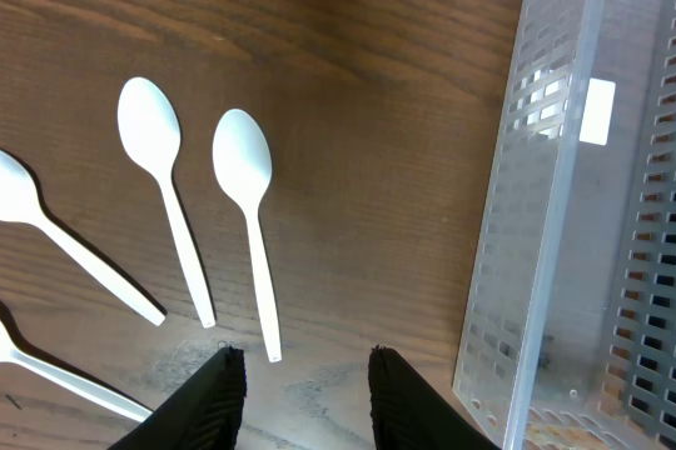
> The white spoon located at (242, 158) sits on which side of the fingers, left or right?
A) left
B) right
A)
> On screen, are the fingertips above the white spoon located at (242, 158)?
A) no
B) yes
A)
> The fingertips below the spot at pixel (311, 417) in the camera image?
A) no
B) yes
A)
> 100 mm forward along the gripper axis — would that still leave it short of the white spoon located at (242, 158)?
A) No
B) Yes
B)
